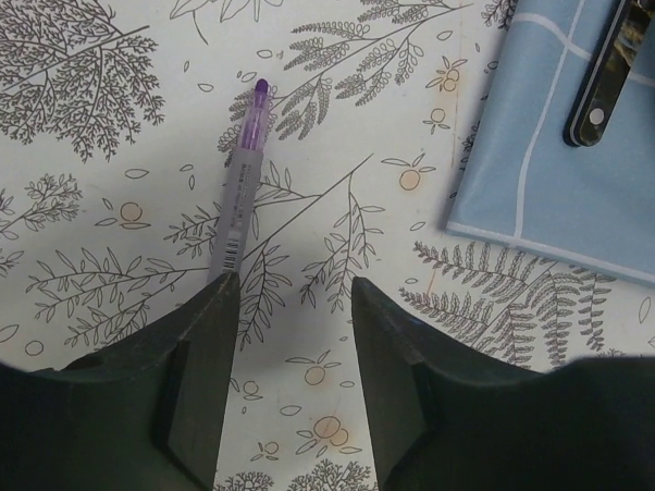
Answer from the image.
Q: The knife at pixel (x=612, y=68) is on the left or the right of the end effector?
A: From what I can see, right.
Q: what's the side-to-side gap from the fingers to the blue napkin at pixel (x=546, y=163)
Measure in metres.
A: Best guess: 0.103 metres to the right.
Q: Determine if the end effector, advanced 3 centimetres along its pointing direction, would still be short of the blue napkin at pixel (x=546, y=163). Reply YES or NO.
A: YES
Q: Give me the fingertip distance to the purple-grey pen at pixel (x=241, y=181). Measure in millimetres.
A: Approximately 44 millimetres.
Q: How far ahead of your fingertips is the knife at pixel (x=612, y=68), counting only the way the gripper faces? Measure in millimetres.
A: About 74 millimetres.
